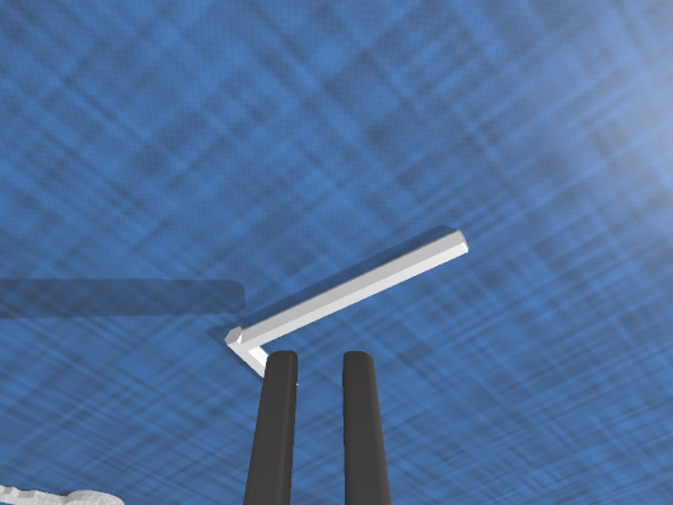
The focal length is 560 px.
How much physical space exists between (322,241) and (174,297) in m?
0.040

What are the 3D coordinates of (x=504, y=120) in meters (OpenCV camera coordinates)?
(0.033, -0.026, 0.109)

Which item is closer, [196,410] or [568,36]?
[568,36]

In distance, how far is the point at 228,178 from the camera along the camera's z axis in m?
0.117

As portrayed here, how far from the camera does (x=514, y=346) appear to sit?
149 millimetres

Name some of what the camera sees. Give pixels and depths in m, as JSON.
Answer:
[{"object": "hex key", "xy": [341, 297], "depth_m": 0.131}]

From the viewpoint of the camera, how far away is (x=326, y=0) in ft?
0.312

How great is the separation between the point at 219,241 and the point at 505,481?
0.133 metres

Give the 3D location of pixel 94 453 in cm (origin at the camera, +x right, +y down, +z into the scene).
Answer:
(-7.6, 6.3, 17.8)

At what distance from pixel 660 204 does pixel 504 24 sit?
0.184 feet

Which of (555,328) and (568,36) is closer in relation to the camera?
(568,36)

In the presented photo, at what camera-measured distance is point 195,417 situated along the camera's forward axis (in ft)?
0.549

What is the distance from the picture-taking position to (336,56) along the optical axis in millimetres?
101

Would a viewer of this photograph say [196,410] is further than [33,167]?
Yes

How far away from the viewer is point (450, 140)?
11.2 centimetres

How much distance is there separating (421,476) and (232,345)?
8.9cm

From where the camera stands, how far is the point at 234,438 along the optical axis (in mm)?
174

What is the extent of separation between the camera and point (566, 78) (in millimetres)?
104
